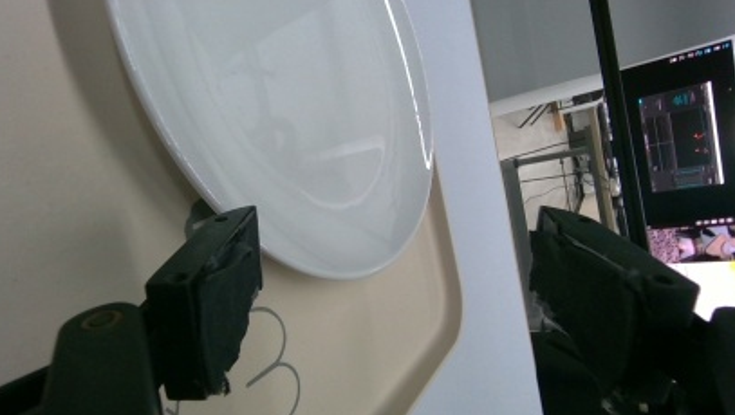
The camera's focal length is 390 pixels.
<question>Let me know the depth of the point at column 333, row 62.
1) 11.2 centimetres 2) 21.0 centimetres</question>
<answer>2) 21.0 centimetres</answer>
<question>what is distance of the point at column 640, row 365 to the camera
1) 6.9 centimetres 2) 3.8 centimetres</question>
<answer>1) 6.9 centimetres</answer>
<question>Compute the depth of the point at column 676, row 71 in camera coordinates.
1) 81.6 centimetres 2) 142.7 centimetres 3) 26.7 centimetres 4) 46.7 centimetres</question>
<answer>2) 142.7 centimetres</answer>
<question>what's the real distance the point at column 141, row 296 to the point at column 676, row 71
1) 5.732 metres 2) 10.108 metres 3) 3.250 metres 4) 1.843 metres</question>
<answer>4) 1.843 metres</answer>
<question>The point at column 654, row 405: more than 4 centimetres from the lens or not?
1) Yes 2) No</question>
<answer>1) Yes</answer>
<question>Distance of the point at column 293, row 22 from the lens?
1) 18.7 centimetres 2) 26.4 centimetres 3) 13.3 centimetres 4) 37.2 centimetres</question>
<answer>1) 18.7 centimetres</answer>
